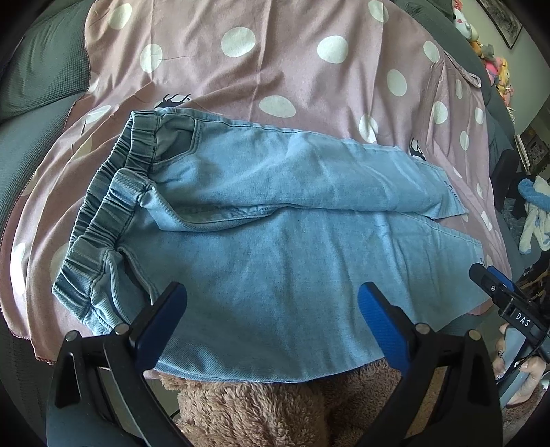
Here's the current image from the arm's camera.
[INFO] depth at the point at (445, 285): 24.5cm
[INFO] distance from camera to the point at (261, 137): 27.2cm
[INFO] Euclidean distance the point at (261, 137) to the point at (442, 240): 35.5cm
